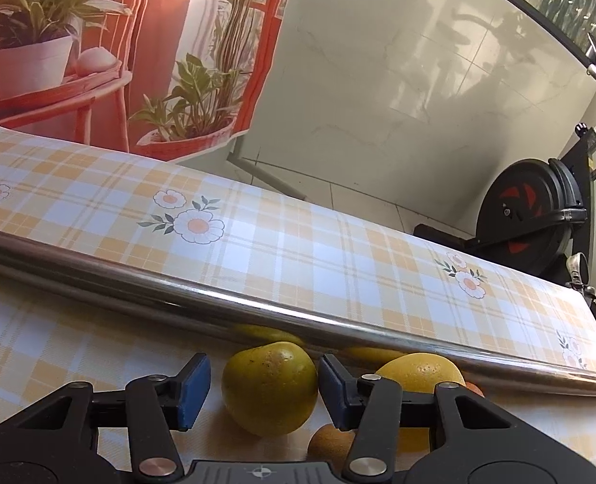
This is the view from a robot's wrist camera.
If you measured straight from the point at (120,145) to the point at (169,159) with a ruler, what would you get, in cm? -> About 18.3 cm
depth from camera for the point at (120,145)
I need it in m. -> About 0.657 m
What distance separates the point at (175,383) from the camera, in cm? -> About 9.5 cm
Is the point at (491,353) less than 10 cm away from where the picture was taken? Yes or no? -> No
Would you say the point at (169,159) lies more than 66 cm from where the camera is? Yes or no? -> Yes
